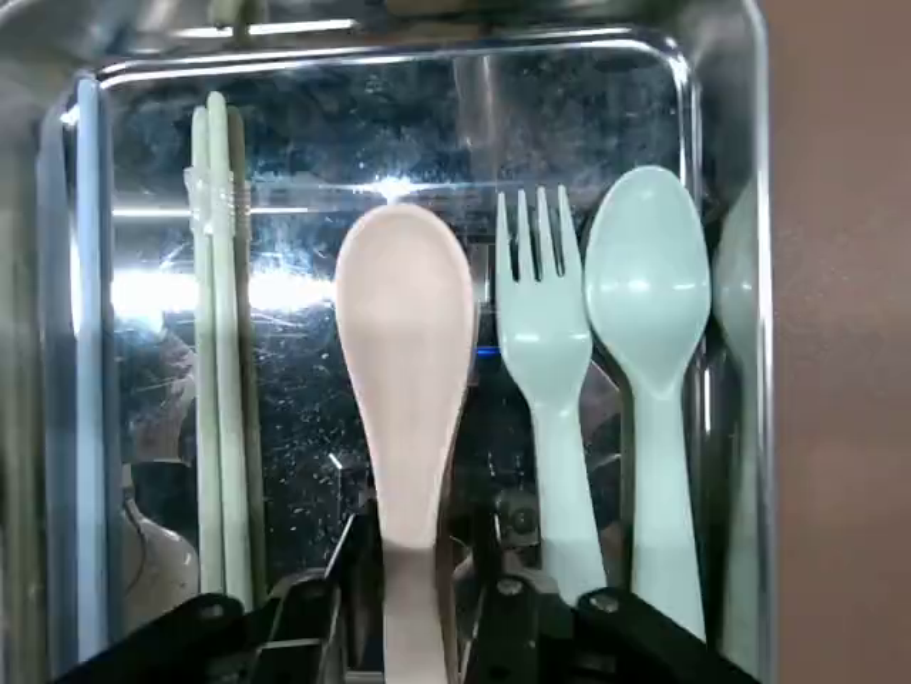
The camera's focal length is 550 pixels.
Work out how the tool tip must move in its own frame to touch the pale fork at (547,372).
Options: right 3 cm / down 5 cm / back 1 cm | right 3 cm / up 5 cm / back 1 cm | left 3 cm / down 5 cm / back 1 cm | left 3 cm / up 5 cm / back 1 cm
right 3 cm / up 5 cm / back 1 cm
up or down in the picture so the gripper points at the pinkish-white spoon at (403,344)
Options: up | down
up
